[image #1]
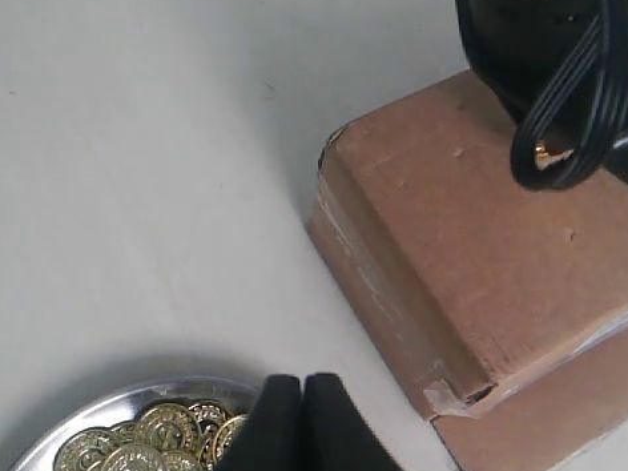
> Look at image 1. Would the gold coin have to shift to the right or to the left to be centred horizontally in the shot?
right
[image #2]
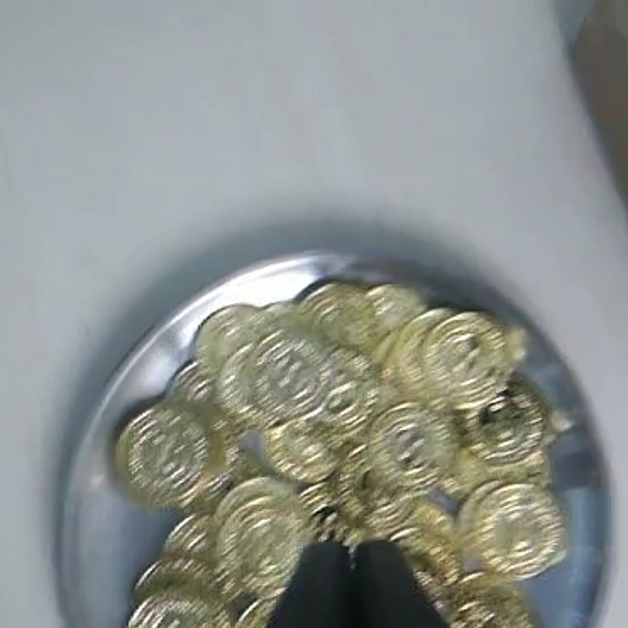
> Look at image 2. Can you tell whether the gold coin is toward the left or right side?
right
